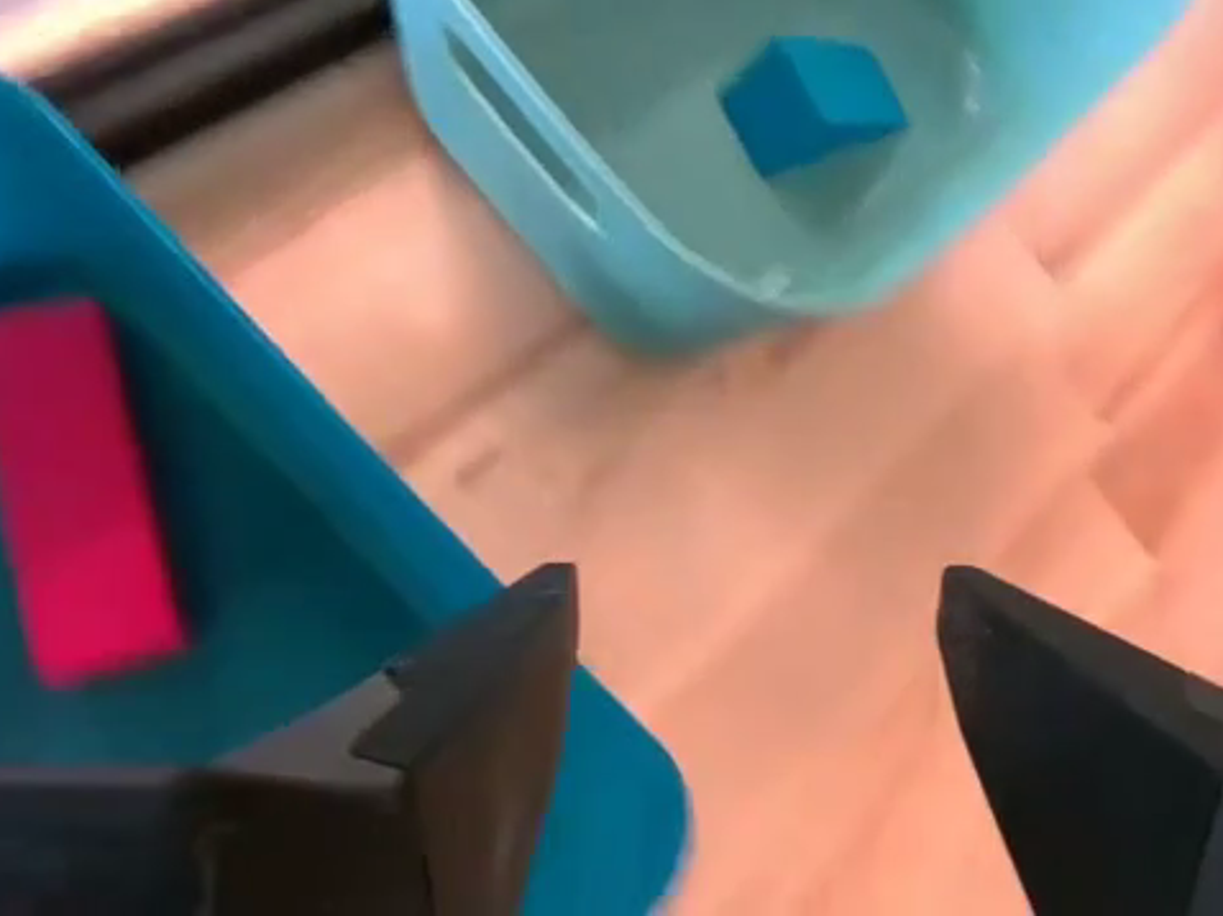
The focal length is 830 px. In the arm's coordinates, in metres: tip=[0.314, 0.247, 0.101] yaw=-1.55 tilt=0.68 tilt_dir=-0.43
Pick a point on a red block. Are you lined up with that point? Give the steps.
Red block: pixel (42, 367)
Where the gripper would land if lowered straight down: (595, 644)
Offset right in the picture ≈ -0.122 m
Offset up in the picture ≈ 0.053 m
Picture right, in the arm's axes = (cos(yaw), sin(yaw)) = (cos(-1.55), sin(-1.55)) = (0.021, -1.000)
Picture up, in the arm's axes = (-sin(yaw), cos(yaw)) = (1.000, 0.021)
Move = offset right · picture right + offset up · picture up = -0.122 · (0.021, -1.000) + 0.053 · (1.000, 0.021) = (0.050, 0.123) m
Target = tip + move = (0.314, 0.247) + (0.050, 0.123) = (0.364, 0.370) m
Distance to move = √(0.050² + 0.123²) = 0.133 m
Lined up (within 0.02 m)? 0.133 ≥ 0.02, so no
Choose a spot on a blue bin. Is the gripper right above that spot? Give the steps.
Blue bin: pixel (321, 569)
Where the gripper would land if lowered straight down: (595, 644)
Offset right in the picture ≈ -0.067 m
Offset up in the picture ≈ 0.016 m
Picture right, in the arm's axes = (cos(yaw), sin(yaw)) = (cos(-1.55), sin(-1.55)) = (0.021, -1.000)
Picture up, in the arm's axes = (-sin(yaw), cos(yaw)) = (1.000, 0.021)
Move = offset right · picture right + offset up · picture up = -0.067 · (0.021, -1.000) + 0.016 · (1.000, 0.021) = (0.015, 0.067) m
Target = tip + move = (0.314, 0.247) + (0.015, 0.067) = (0.329, 0.314) m
Distance to move = √(0.015² + 0.067²) = 0.069 m
Lined up (within 0.02 m)? 0.069 ≥ 0.02, so no
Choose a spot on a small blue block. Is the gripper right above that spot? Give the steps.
Small blue block: pixel (809, 101)
Where the gripper would land if lowered straight down: (595, 644)
Offset right in the picture ≈ 0.050 m
Offset up in the picture ≈ 0.150 m
Picture right, in the arm's axes = (cos(yaw), sin(yaw)) = (cos(-1.55), sin(-1.55)) = (0.021, -1.000)
Picture up, in the arm's axes = (-sin(yaw), cos(yaw)) = (1.000, 0.021)
Move = offset right · picture right + offset up · picture up = 0.050 · (0.021, -1.000) + 0.150 · (1.000, 0.021) = (0.151, -0.047) m
Target = tip + move = (0.314, 0.247) + (0.151, -0.047) = (0.465, 0.200) m
Distance to move = √(0.151² + (-0.047)²) = 0.158 m
Lined up (within 0.02 m)? 0.158 ≥ 0.02, so no
